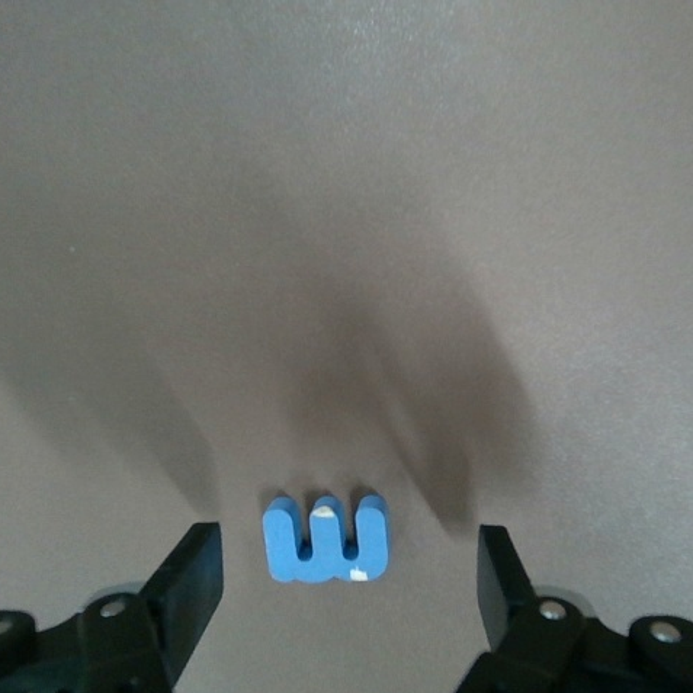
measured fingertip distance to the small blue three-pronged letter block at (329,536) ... 1 cm
